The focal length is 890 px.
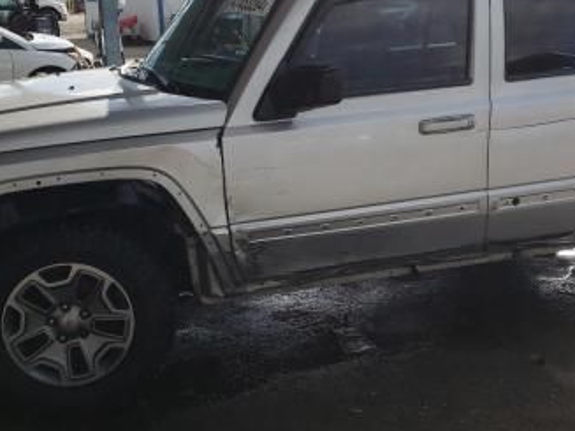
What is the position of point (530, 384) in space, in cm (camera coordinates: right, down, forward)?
(113, 79, 415)

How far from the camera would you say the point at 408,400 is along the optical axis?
402cm

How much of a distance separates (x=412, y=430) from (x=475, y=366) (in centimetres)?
74

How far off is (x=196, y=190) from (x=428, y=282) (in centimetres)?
228

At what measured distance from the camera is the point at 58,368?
12.8 ft

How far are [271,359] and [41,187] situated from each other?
151 cm

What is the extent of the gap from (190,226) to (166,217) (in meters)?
0.13

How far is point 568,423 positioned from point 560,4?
2019 millimetres

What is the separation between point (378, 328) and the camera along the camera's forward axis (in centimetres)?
491

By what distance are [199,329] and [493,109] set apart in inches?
78.8

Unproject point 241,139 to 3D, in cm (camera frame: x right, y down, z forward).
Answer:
(-20, -33, 385)

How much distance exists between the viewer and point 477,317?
4999 mm

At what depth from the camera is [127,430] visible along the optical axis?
382 cm

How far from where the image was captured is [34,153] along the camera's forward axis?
12.0 feet

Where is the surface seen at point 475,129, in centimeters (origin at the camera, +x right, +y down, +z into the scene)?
(89, -41, 419)

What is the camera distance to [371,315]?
5.12m

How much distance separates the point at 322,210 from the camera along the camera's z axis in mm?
4060

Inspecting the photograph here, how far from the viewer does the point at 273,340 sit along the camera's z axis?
4.79m
